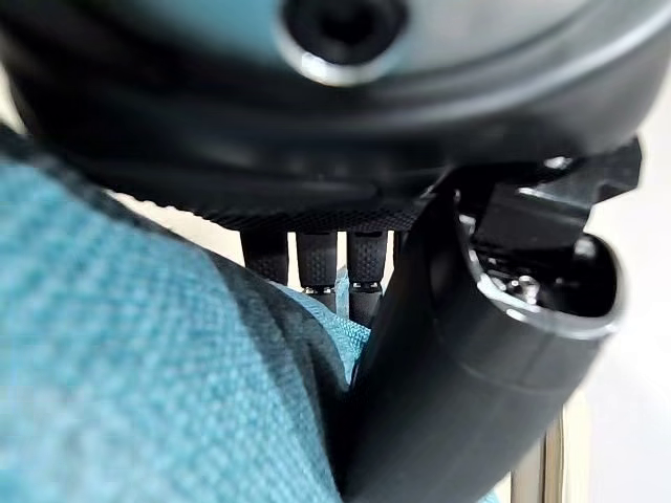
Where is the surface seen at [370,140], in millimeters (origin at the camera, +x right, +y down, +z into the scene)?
(4, -22, 57)

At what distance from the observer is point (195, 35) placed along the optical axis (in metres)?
0.045

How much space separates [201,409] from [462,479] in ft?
0.212

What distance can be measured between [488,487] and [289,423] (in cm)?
5.4

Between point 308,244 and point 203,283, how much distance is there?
0.271ft

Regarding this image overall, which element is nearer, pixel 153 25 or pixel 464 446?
pixel 153 25

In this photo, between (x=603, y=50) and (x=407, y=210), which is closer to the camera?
(x=603, y=50)

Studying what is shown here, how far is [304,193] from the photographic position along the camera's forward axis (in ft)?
0.227

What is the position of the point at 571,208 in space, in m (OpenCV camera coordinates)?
(0.043, -0.011, 0.061)

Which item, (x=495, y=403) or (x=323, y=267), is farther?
(x=323, y=267)

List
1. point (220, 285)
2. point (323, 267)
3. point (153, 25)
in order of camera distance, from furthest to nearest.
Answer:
point (323, 267) → point (220, 285) → point (153, 25)

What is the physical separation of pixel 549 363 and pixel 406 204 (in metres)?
0.044

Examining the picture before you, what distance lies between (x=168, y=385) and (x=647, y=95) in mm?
93

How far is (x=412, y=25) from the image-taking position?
4.6 centimetres

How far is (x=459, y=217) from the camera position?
6.5cm

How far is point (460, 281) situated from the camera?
0.059 meters

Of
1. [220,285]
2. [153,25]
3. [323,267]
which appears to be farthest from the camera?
[323,267]

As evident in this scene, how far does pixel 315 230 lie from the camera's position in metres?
0.094

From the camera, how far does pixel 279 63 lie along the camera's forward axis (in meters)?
0.048

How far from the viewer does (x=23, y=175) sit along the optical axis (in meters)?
0.040

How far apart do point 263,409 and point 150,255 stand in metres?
0.036

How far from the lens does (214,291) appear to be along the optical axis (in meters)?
0.063

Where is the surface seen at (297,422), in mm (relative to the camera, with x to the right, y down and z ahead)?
(-12, 36, 71)
